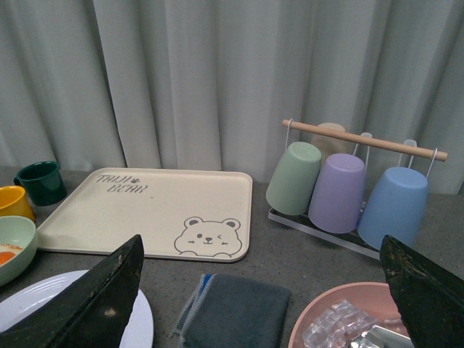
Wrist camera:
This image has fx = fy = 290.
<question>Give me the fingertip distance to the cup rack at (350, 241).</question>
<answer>43.3 cm</answer>
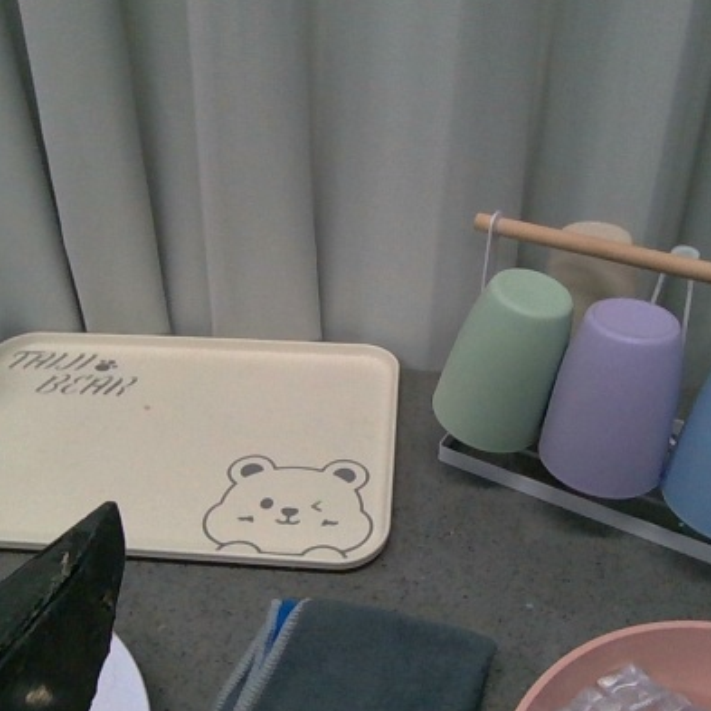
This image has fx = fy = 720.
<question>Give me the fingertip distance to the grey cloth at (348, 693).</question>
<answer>30.6 cm</answer>
